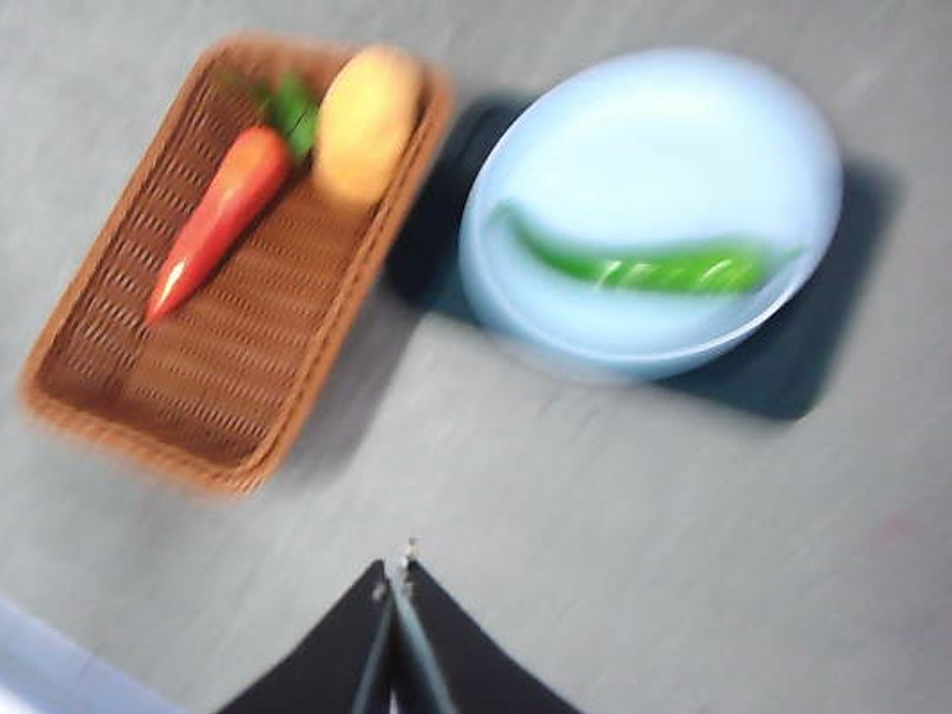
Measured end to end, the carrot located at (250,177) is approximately 5.9 in.
